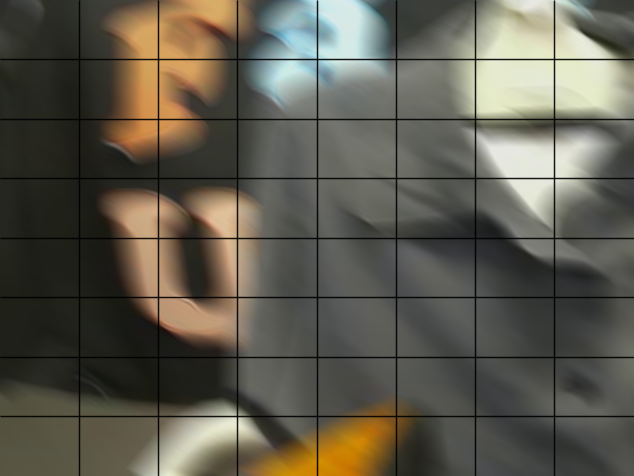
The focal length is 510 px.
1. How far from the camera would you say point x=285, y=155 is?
approximately 14 inches
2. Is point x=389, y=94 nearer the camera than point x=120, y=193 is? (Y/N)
Y
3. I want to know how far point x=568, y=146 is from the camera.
approximately 12 inches
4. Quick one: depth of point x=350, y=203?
approximately 13 inches
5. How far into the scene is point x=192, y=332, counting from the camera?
approximately 44 inches
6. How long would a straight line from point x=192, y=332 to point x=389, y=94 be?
approximately 36 inches
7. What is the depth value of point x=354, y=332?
approximately 13 inches
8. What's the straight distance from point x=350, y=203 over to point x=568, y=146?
approximately 6 inches
